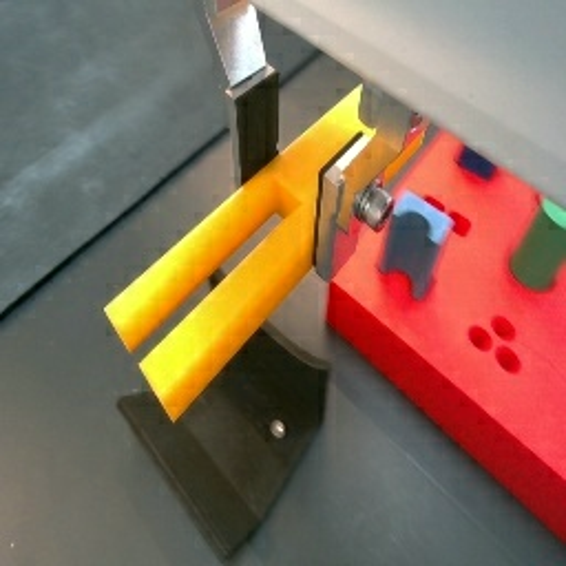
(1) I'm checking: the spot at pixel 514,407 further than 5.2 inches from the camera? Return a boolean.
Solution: True
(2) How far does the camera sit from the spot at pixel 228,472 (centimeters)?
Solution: 25.9 centimeters
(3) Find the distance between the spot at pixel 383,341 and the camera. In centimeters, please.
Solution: 27.3 centimeters
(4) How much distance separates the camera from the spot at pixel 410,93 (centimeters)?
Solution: 7.0 centimeters
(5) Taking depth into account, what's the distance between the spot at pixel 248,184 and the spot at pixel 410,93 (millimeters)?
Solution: 92 millimeters
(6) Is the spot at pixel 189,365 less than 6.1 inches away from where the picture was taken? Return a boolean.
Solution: True
